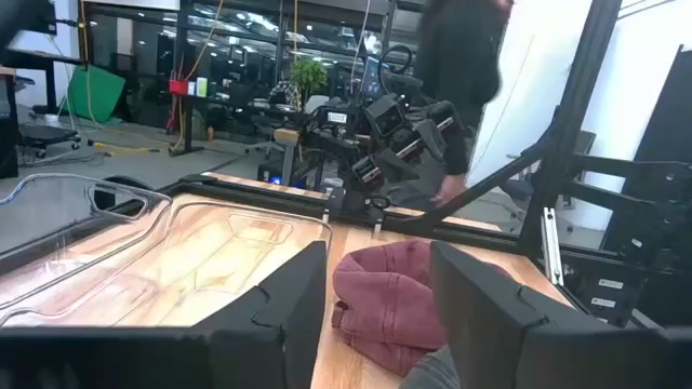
Query: What distance separates the maroon cap located at (395, 297) from the camera? Answer in meters.
Result: 0.3 m
Query: Out of point (627, 81) and point (35, 111), which one is the farther away?
Result: point (35, 111)
Query: Could you estimate how far point (359, 226) is from the camera? Answer in meters.
Result: 0.7 m
Query: Of point (240, 88) and point (508, 344), which lies nearer to the camera?
Result: point (508, 344)
Query: Let me know the depth of point (42, 116). Answer in meters.
Result: 3.9 m
